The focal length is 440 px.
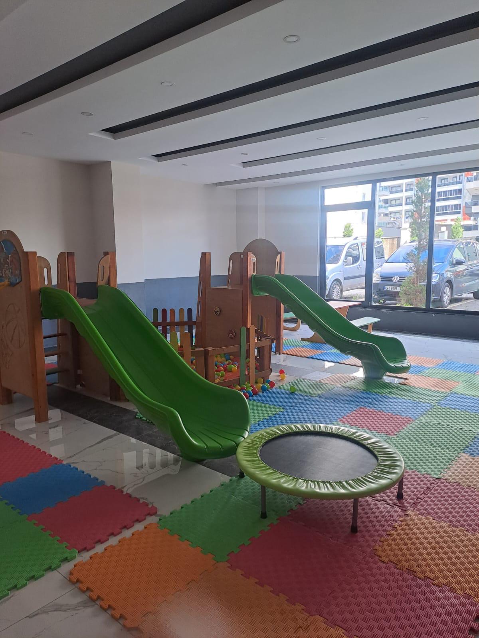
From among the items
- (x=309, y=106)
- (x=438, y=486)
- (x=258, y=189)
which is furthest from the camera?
(x=258, y=189)

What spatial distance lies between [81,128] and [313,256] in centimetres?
520

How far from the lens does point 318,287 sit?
29.5ft

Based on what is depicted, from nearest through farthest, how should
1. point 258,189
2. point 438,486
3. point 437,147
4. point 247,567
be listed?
point 247,567
point 438,486
point 437,147
point 258,189

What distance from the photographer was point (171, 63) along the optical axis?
351cm

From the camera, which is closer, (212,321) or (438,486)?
(438,486)

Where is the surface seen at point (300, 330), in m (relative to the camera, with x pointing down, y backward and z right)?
(0.22, -8.28, 1.15)

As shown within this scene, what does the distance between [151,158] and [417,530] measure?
250 inches

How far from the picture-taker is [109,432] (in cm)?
364

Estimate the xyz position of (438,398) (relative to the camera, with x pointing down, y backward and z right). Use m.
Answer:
(0.79, -4.36, 1.99)

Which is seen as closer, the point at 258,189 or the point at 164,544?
the point at 164,544

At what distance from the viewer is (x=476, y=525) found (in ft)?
7.61

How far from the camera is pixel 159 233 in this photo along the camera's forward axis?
8.27 meters

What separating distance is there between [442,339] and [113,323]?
18.5 feet

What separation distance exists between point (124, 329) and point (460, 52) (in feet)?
11.6

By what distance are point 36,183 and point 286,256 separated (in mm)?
4985

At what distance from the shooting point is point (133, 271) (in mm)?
7414

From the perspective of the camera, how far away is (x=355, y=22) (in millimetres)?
2959

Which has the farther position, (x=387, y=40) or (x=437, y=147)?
(x=437, y=147)

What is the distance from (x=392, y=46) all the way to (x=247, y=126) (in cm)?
199

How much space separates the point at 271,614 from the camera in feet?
5.70

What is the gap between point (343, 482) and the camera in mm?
2242

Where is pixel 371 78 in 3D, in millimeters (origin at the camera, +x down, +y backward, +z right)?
(-2101, -3816, 1156)
